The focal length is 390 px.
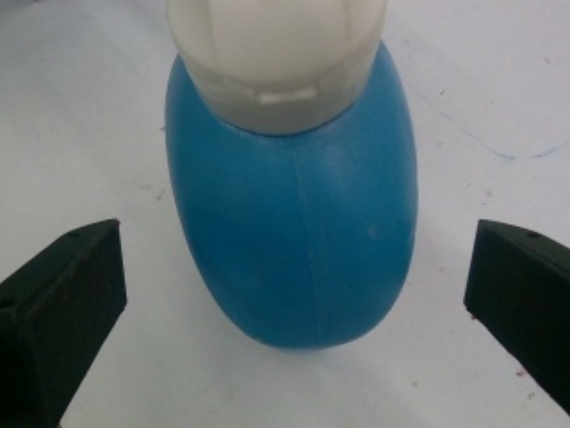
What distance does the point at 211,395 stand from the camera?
0.211 metres

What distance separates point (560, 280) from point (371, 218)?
0.121ft

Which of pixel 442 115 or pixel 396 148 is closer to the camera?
pixel 396 148

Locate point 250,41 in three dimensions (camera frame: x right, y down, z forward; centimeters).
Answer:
(-0.5, -2.2, 5.0)

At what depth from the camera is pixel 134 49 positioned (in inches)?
11.61

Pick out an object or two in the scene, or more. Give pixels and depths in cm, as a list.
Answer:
- bottle (294,222): 6.7 cm

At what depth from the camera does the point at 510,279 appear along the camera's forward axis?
3.38 inches

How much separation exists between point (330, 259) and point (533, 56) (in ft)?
0.946

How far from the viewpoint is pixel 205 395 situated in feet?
0.693

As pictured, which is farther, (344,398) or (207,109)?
(344,398)

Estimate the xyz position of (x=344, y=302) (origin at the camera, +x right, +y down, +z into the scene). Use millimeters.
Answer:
(11, 17, 75)

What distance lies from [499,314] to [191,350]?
174 millimetres

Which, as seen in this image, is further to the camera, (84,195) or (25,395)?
(84,195)

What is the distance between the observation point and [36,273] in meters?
0.067

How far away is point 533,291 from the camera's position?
0.262ft

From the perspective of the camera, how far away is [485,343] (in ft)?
0.710

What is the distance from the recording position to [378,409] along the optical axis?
0.678ft

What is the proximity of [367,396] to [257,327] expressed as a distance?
6.21 inches
